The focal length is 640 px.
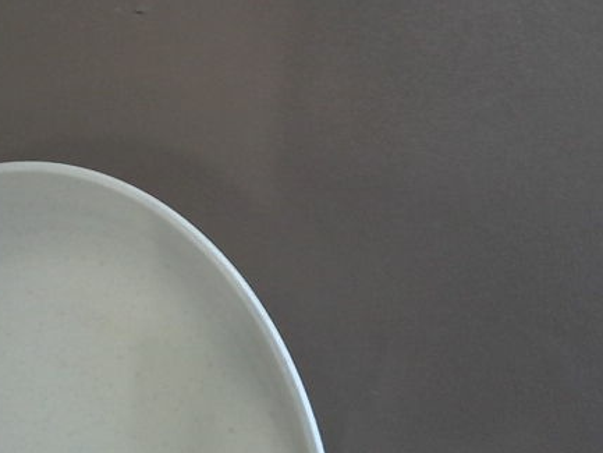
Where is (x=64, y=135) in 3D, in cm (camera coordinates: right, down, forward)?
(-8.6, -3.3, 22.9)

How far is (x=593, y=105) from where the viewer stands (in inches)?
7.97

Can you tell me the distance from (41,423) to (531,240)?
165mm

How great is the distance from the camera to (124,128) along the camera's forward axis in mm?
226

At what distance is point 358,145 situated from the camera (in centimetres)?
21.2

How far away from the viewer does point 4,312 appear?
21.1 centimetres

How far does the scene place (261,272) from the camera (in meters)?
0.213

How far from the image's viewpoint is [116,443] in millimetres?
203

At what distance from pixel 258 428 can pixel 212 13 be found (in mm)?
141

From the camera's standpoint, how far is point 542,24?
0.207 meters

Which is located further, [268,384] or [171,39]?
[171,39]

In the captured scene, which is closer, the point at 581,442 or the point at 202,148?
the point at 581,442

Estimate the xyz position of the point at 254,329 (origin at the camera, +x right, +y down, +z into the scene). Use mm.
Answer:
(-15, 32, 200)

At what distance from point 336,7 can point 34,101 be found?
116mm

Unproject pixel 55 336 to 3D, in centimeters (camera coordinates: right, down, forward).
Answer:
(-8.0, 3.6, 20.8)

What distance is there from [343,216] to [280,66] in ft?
0.186

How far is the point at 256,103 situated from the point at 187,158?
0.101ft

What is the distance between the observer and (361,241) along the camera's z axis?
0.687ft

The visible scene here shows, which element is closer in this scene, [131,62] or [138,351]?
[138,351]

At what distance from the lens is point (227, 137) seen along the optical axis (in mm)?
220
